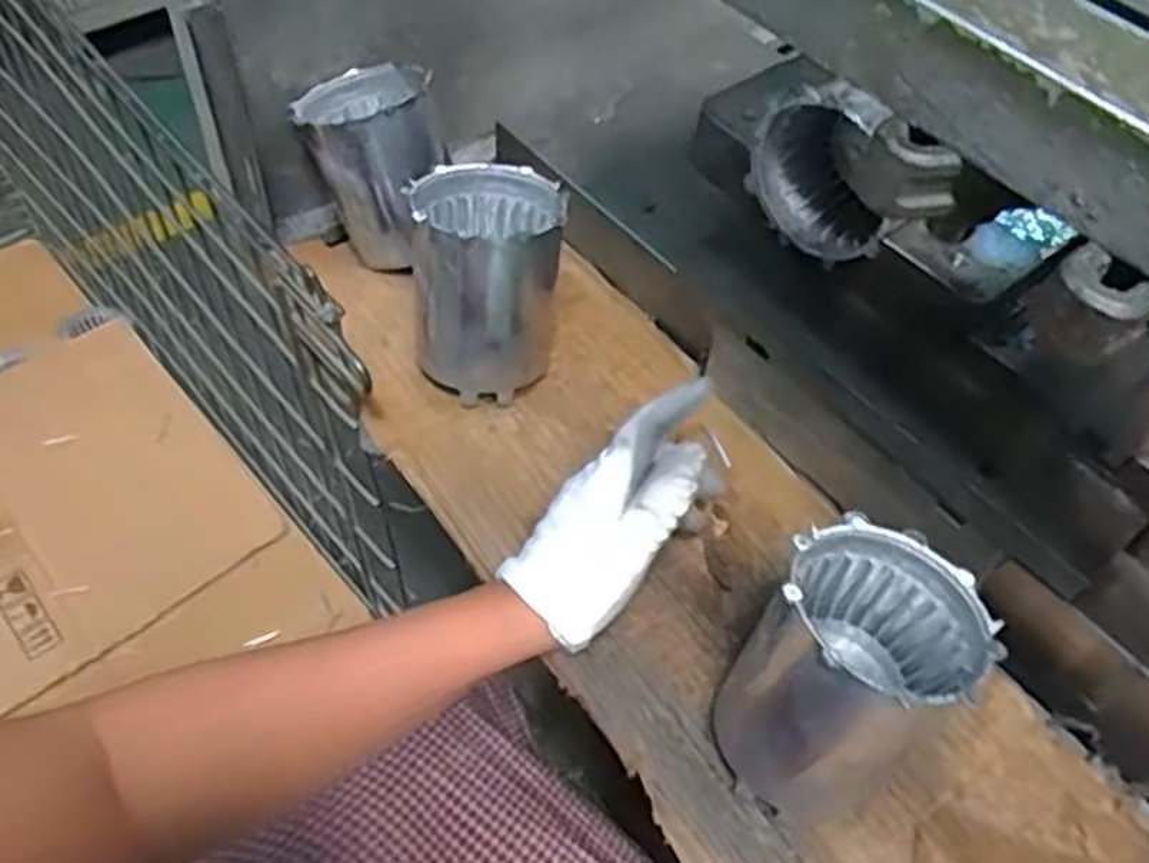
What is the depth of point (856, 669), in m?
0.401
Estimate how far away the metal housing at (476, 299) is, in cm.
59.0
